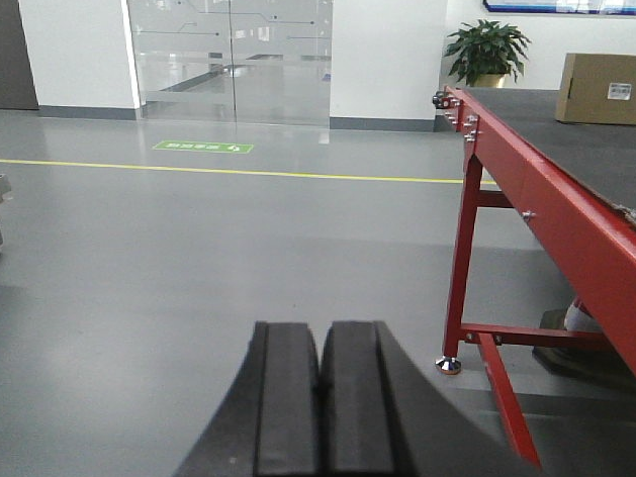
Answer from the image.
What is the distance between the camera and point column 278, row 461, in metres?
0.081 m
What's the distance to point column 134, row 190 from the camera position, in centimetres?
286.8 cm
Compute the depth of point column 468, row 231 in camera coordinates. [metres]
1.368 m
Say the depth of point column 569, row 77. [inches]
40.4 in
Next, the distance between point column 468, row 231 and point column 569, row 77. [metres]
0.474 m
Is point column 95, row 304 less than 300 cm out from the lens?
Yes
